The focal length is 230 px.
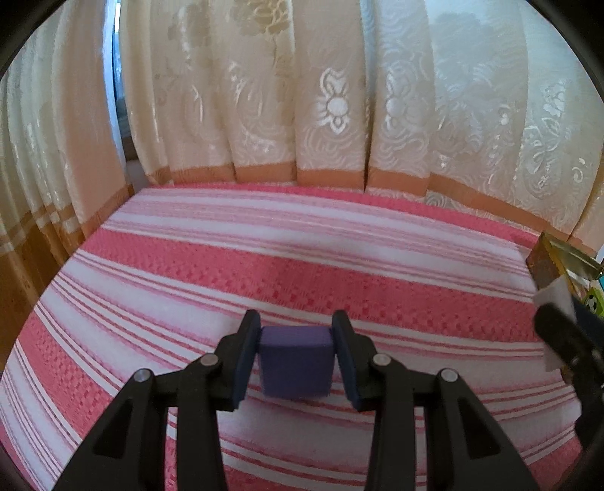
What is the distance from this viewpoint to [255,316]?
112 millimetres

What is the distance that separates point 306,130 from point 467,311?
26.8cm

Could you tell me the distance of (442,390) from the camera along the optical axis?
5.5cm

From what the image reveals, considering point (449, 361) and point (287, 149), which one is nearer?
point (449, 361)

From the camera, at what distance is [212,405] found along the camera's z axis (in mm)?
60

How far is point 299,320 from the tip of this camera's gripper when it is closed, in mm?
33

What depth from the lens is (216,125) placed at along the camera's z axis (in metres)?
0.272

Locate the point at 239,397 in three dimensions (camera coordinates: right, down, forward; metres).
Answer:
(-0.020, 0.050, 0.071)

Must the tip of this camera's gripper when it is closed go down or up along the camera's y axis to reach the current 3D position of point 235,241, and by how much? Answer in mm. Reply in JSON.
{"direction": "up", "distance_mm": 52}

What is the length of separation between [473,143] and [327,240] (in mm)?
256

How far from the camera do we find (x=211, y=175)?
0.330 metres

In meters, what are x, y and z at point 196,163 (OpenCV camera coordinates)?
(-0.157, -0.149, 0.319)

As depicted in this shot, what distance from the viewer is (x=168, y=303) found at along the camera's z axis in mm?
171

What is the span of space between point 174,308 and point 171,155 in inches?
10.85

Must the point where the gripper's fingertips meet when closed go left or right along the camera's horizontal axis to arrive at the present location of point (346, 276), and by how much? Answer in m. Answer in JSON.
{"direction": "right", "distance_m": 0.044}

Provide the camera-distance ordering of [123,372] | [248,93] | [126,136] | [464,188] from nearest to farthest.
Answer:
[123,372] < [248,93] < [464,188] < [126,136]

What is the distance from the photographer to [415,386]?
0.065 metres

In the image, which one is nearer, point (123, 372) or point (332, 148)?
point (123, 372)

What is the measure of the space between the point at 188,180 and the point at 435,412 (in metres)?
0.408

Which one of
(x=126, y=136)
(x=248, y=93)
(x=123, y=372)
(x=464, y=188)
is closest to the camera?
(x=123, y=372)

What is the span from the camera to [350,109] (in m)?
0.225

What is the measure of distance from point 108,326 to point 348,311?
0.208 metres

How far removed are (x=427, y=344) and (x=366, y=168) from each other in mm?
235

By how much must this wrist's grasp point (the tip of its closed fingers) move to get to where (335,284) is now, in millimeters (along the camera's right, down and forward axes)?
(33, -13, 57)

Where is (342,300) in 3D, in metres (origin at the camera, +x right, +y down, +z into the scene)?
(0.037, 0.032, 0.175)

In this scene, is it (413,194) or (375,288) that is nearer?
(375,288)

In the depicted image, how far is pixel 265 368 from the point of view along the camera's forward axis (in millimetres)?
102
